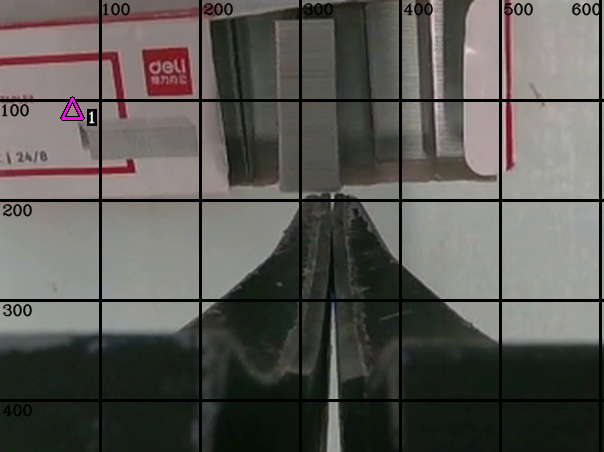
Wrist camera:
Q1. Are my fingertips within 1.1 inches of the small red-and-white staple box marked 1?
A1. No

